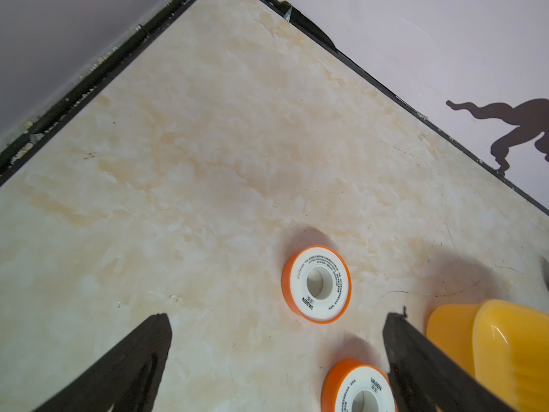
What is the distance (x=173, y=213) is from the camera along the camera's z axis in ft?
0.769

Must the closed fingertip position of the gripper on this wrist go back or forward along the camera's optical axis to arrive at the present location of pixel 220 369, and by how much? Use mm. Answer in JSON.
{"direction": "forward", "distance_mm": 117}

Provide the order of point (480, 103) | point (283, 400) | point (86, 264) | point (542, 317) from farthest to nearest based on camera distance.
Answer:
point (480, 103), point (542, 317), point (283, 400), point (86, 264)

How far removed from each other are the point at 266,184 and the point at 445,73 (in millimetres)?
343

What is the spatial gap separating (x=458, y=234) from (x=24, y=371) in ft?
1.645

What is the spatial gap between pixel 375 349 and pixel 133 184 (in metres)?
0.310

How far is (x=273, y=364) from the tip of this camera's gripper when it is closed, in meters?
0.163

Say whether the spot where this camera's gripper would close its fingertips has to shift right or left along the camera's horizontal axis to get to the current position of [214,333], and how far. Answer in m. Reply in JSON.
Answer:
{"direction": "left", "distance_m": 0.055}

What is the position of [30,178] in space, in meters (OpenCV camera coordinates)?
(-0.222, -0.024, 0.205)

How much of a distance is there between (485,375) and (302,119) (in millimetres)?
377

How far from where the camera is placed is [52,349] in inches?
7.19

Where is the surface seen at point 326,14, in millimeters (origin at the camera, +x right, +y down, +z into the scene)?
(83, -289, 364)

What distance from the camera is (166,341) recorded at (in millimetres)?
99

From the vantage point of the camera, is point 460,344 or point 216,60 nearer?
point 460,344

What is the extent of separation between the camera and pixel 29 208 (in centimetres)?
19.9

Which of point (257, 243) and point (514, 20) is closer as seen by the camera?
point (257, 243)

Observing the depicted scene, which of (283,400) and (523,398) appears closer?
(283,400)

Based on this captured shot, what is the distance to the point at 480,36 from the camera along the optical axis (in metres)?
0.314

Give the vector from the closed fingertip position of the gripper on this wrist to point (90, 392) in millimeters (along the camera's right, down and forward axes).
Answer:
(-46, -2, -37)

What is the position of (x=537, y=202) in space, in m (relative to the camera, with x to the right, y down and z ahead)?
(0.507, -0.006, 0.450)

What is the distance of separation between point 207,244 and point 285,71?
0.824 ft

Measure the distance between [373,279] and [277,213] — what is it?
0.141m

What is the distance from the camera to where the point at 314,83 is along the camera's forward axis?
339 millimetres

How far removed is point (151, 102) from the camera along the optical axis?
25.6 centimetres

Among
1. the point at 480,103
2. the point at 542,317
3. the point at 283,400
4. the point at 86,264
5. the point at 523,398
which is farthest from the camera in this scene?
the point at 480,103

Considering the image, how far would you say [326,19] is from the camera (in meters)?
0.369

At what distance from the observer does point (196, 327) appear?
0.216 m
